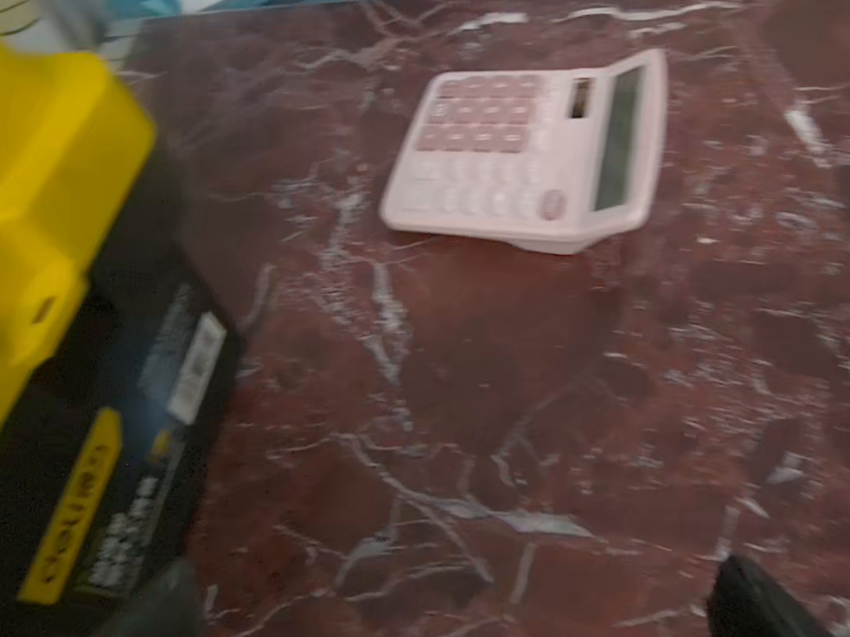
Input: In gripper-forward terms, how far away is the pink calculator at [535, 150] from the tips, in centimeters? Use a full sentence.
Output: Counting only the direction the gripper points, the pink calculator at [535, 150] is ahead of the jaw tips by 24.8 centimeters.
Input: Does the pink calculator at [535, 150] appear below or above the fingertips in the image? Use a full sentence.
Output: The pink calculator at [535, 150] appears above the fingertips in the image.
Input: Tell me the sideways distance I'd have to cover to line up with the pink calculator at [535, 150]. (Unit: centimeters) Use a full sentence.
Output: For the fingers to line up with the pink calculator at [535, 150], the hand should shift 4.4 centimeters right.
